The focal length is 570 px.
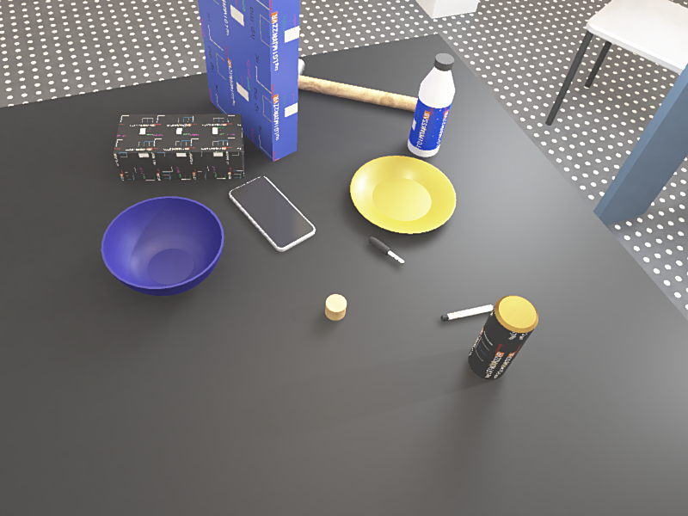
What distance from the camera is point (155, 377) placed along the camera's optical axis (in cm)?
74.0

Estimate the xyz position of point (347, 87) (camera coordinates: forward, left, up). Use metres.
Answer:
(1.100, -0.007, 0.327)

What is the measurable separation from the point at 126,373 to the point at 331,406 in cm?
26.7

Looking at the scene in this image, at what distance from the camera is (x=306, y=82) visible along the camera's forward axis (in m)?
1.10

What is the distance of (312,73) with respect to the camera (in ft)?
3.80

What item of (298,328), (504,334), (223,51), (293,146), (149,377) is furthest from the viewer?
(293,146)

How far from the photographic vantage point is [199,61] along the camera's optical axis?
8.256ft

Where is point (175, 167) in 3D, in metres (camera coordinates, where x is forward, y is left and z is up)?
(0.930, 0.272, 0.147)

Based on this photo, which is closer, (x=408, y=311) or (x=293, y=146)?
(x=408, y=311)

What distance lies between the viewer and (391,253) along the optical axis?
883 millimetres

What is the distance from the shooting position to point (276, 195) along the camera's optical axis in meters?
0.94

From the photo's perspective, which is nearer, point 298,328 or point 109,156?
point 298,328

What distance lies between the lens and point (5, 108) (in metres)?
1.02

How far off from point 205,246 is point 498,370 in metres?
0.45

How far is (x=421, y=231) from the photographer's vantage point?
90.2 cm

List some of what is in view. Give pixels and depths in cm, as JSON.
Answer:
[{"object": "bottle", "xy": [433, 107], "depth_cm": 95.0}, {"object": "plate", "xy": [402, 194], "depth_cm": 96.8}, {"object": "can", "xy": [502, 336], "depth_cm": 68.9}, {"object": "phone", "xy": [272, 213], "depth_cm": 91.4}]

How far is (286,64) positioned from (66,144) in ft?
1.37

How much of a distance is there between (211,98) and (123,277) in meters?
0.43
